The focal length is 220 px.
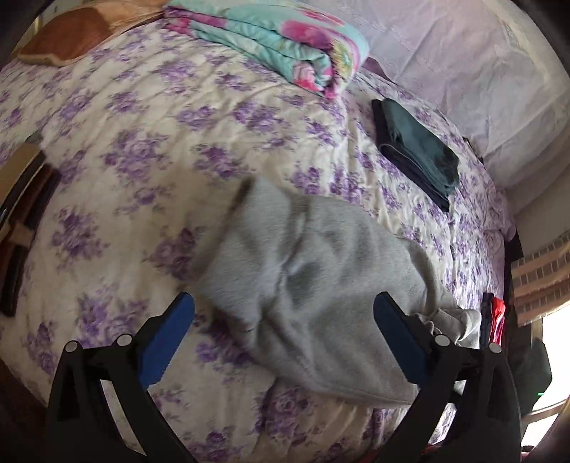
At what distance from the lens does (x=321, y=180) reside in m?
0.258

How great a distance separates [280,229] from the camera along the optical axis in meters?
0.146

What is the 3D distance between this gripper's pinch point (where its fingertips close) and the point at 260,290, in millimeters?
14

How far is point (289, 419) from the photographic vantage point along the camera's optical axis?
14.4cm

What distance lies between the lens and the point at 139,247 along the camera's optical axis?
145 mm

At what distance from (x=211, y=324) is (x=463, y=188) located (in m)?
0.832

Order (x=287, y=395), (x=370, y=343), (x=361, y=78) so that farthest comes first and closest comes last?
1. (x=361, y=78)
2. (x=370, y=343)
3. (x=287, y=395)

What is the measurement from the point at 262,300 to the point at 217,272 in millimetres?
35

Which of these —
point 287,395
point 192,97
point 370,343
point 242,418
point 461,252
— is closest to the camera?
point 242,418

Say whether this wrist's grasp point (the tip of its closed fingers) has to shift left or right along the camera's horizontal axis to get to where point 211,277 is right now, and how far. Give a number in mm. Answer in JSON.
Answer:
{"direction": "left", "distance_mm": 42}

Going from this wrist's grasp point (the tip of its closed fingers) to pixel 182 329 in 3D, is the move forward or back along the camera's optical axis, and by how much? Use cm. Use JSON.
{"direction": "back", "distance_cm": 4.3}

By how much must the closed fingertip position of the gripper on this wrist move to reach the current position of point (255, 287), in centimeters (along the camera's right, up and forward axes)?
(-1.7, 0.1, 0.0)

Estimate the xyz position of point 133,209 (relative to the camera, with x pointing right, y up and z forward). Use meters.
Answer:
(-0.127, 0.021, 0.152)

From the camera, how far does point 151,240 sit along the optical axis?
0.152m

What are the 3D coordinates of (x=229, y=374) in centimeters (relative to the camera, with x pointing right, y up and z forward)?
(-4.1, -10.8, 13.8)

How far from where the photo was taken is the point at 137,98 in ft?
0.602

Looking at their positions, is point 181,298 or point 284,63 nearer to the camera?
point 181,298

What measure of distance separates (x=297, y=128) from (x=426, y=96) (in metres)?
0.633

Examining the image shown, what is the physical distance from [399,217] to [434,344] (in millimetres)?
309

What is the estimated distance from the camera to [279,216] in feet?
0.488

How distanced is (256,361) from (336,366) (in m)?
0.070

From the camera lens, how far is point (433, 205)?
1.367 ft

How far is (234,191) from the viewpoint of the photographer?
0.658ft

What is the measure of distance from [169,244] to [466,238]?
2.338 ft

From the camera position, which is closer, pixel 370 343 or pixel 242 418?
pixel 242 418

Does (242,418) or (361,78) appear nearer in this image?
(242,418)

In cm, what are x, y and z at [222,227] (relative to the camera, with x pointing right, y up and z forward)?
(-5.2, 0.6, 18.4)
